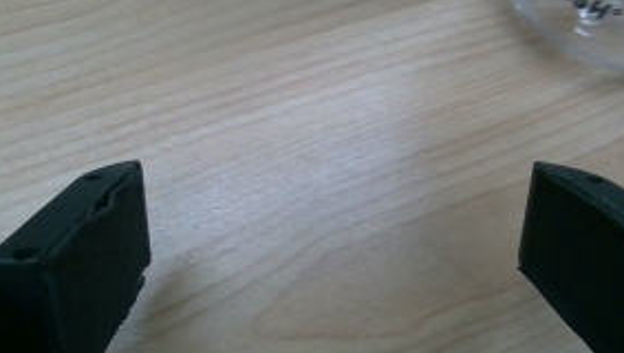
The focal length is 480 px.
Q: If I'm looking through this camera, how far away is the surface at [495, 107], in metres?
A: 0.136 metres.
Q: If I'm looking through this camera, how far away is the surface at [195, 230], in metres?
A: 0.114 metres.
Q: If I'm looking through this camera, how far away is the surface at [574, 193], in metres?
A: 0.080 metres.
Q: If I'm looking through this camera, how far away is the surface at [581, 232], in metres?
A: 0.079 metres.
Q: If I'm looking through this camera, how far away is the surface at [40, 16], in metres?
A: 0.143 metres.
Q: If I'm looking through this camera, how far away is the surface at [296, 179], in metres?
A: 0.122 metres.
